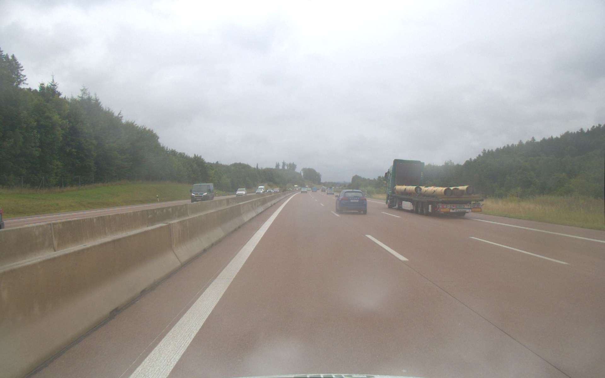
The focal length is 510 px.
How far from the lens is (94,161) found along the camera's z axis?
7941 cm

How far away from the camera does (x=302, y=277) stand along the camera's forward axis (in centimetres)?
883

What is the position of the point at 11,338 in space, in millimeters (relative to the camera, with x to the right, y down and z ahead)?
(-2344, 1151, 4032)

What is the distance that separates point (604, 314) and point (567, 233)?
13567mm

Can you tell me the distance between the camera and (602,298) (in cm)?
746

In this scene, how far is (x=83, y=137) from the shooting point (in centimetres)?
7790

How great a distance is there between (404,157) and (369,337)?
37.0 m

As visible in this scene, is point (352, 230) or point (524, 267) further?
point (352, 230)

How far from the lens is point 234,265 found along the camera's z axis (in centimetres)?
1005

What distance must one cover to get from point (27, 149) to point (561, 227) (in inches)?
2387

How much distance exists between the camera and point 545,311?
661 centimetres

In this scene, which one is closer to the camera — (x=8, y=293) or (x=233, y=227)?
(x=8, y=293)

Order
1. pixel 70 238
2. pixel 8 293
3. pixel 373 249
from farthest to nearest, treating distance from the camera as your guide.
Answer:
pixel 373 249
pixel 70 238
pixel 8 293

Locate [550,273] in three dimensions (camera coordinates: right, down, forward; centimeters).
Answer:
(463, 159, 972)

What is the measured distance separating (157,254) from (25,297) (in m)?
4.11

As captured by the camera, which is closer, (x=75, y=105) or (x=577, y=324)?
(x=577, y=324)

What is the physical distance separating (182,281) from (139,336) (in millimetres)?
2975

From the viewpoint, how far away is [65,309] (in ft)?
16.3

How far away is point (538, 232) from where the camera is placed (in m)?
19.1

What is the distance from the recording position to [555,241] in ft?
52.4

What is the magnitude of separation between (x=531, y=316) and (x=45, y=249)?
801 cm

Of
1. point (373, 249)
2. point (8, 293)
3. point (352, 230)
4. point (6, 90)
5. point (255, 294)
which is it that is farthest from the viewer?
point (6, 90)

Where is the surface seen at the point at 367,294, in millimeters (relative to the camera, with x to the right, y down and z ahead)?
(899, 1539, 7565)
